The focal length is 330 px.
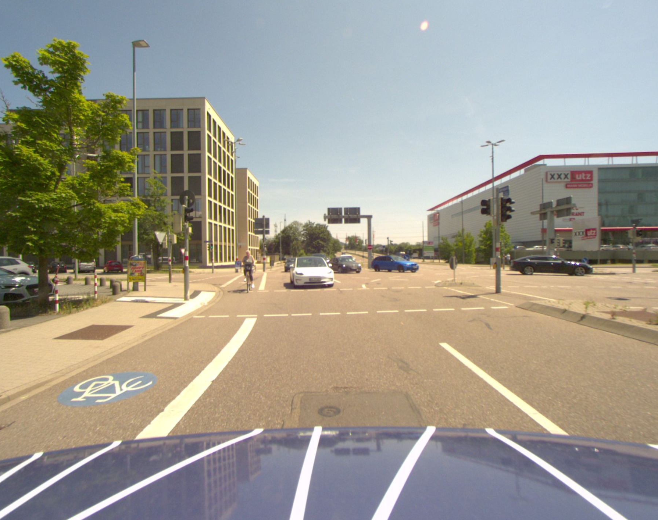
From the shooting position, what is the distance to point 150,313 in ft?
30.4

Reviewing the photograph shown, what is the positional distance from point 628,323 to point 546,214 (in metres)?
33.2

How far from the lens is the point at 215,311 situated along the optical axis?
389 inches

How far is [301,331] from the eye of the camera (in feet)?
23.6

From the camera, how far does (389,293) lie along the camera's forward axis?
43.2ft

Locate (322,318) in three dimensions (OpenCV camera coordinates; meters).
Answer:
(-0.18, 1.50, 8.59)

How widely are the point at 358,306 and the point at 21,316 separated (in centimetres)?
904

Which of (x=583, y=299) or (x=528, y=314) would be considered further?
(x=583, y=299)

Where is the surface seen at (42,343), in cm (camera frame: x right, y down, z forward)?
(-540, 157, 611)

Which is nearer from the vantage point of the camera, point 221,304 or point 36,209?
point 36,209

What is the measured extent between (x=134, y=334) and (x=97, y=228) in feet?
18.5

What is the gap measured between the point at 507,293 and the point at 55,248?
1395 centimetres

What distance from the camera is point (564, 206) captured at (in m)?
31.0

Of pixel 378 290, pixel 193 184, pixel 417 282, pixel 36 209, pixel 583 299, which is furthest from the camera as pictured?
pixel 193 184

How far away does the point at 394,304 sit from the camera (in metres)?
10.4

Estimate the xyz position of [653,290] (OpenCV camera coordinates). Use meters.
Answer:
(13.25, 1.24, 14.13)

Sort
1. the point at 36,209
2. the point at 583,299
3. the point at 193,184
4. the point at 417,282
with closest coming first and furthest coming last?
the point at 36,209 < the point at 583,299 < the point at 417,282 < the point at 193,184

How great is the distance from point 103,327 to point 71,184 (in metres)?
4.87

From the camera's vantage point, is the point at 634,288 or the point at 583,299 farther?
the point at 634,288

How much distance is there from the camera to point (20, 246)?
23.6 feet

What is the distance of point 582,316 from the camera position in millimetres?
6930

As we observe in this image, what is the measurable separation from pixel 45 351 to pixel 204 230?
48.5 meters

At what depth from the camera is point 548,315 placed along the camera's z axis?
7.53m
